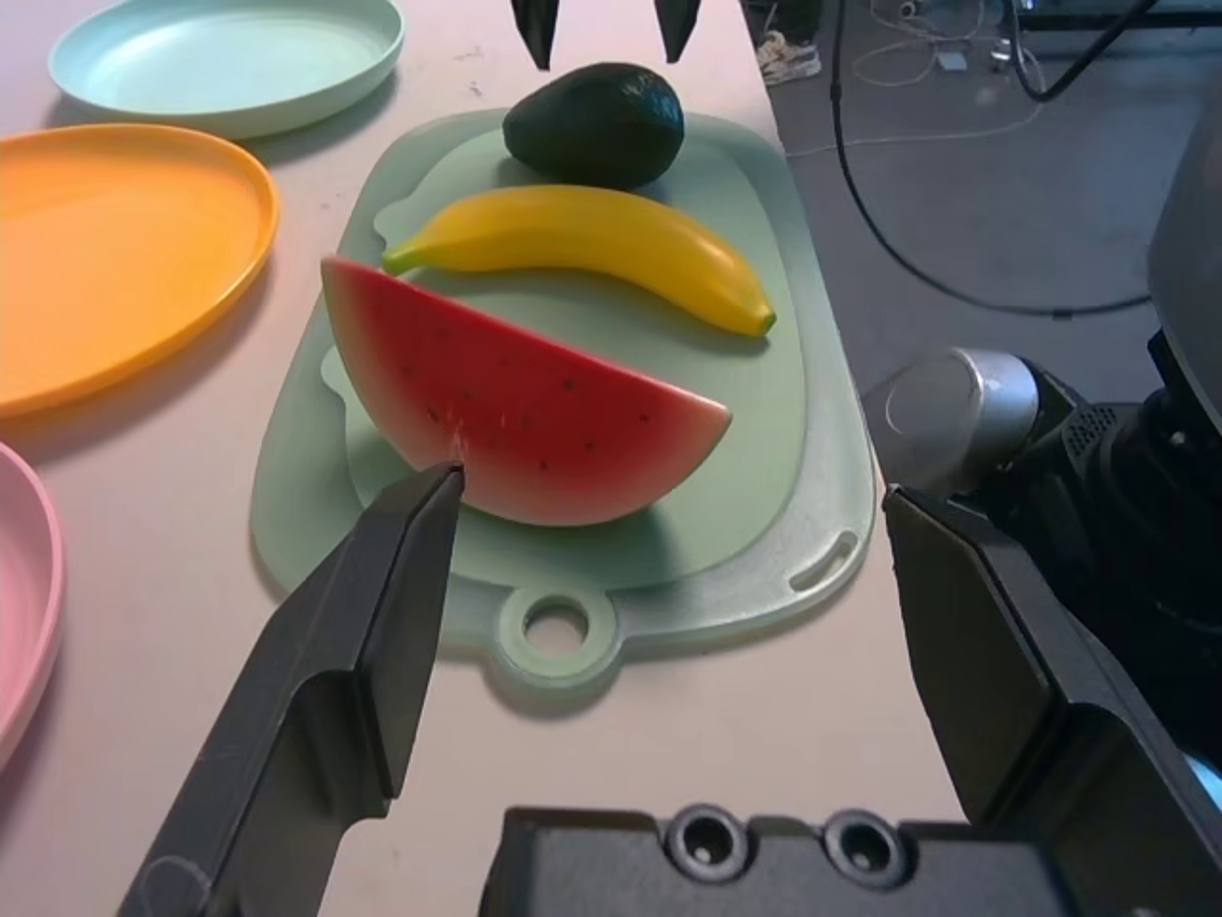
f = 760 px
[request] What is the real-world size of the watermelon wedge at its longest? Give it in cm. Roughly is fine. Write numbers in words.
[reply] eleven centimetres
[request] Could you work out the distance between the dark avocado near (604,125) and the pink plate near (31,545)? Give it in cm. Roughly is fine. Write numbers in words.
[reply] twenty-seven centimetres
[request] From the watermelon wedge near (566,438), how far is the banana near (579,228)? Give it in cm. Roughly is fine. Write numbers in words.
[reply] fourteen centimetres
